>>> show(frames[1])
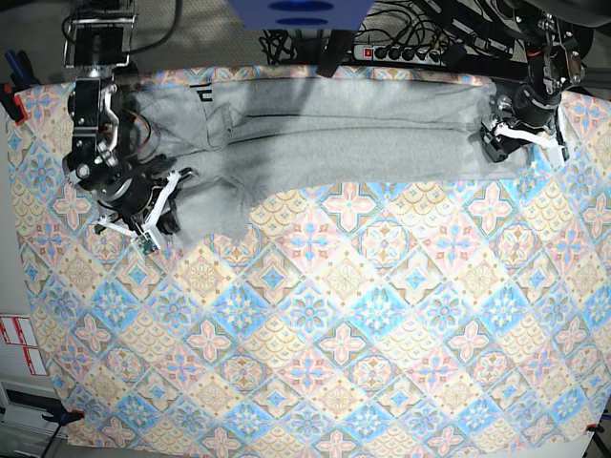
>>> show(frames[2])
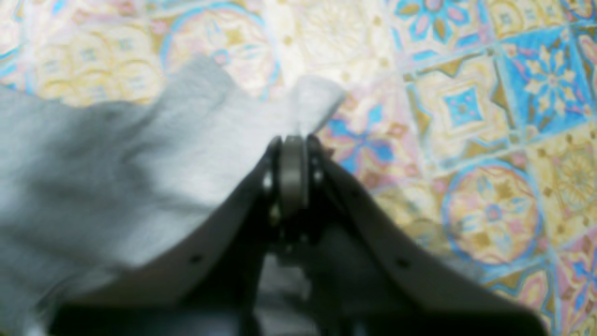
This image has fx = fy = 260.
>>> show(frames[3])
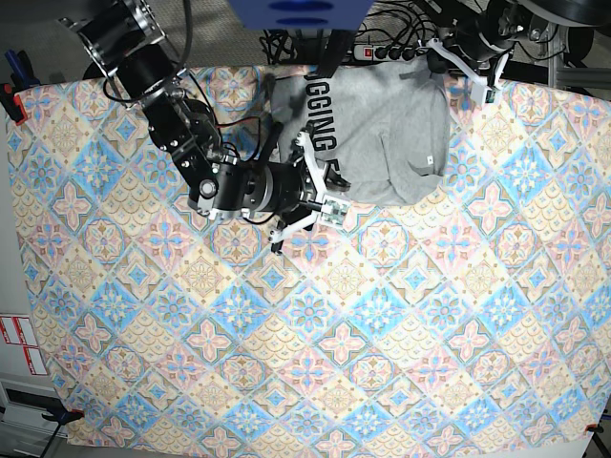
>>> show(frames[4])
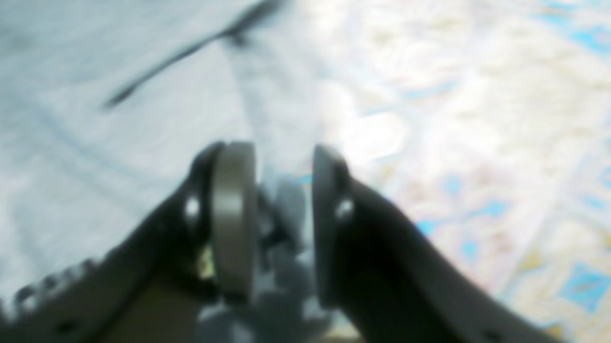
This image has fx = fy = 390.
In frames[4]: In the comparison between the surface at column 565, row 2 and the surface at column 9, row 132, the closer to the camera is the surface at column 9, row 132.
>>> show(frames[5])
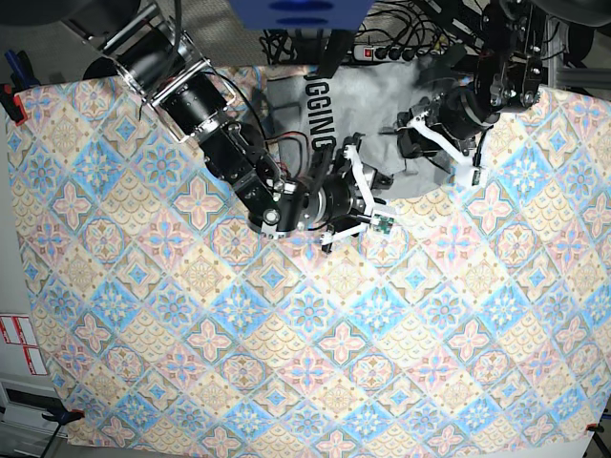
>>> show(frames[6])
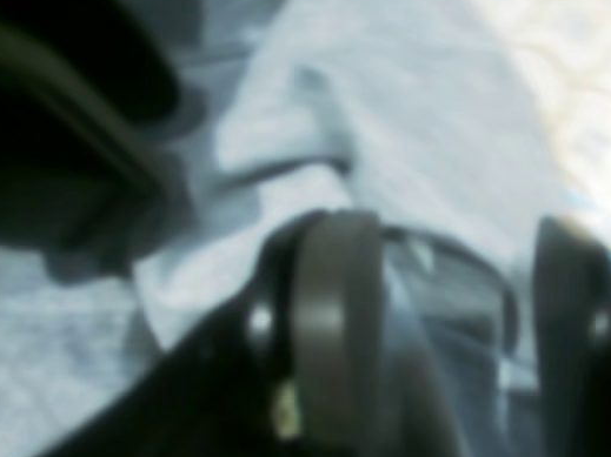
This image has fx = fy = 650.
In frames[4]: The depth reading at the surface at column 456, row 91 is 25.2 cm.
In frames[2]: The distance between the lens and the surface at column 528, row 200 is 21.4 cm.
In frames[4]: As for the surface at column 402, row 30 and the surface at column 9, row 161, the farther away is the surface at column 402, row 30.
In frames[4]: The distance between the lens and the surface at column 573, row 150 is 25.7 cm.
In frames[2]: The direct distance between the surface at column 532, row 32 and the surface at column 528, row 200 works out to 14.6 cm.
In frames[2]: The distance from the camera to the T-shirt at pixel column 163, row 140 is 18.4 cm.
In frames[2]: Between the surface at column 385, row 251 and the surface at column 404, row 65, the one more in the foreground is the surface at column 385, row 251.
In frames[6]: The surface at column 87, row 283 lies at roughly 17.2 cm from the camera.
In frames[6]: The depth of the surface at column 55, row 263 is 17.4 cm.
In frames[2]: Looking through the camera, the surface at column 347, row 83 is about 20.0 cm away.
